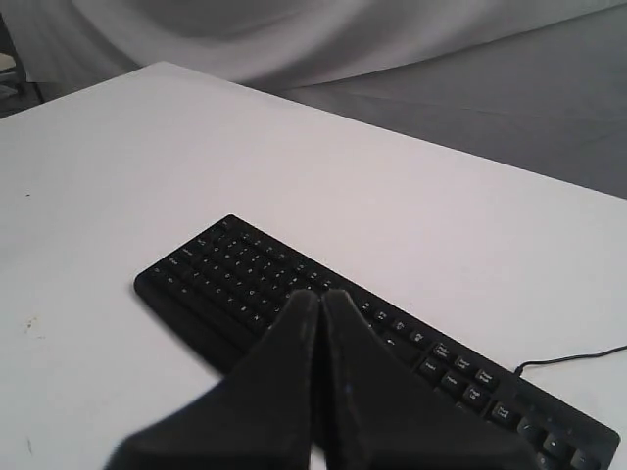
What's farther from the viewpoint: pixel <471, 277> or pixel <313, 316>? Pixel <471, 277>
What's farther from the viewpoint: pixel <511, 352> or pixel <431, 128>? Pixel <431, 128>
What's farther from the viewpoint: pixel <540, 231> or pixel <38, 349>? Pixel <540, 231>
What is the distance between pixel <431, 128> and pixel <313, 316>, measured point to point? 123.0 cm
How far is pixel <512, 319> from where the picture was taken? 46.4 cm
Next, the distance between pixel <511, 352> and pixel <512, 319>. 4.0 cm
